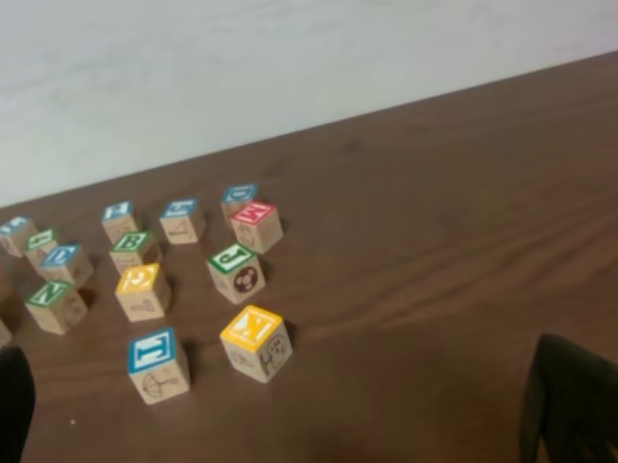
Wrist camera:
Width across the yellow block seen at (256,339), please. 4 cm.
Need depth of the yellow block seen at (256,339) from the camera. 29 cm.
